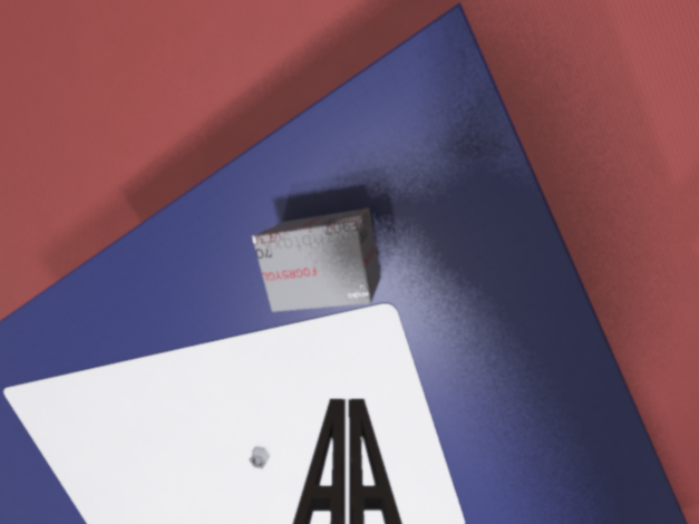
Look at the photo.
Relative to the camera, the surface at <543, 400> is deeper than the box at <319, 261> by 1.8 inches.
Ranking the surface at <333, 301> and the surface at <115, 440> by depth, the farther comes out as the surface at <115, 440>.
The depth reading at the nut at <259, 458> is 13.0 inches.
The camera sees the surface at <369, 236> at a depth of 9.0 inches.
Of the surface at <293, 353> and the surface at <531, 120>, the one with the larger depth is the surface at <531, 120>.
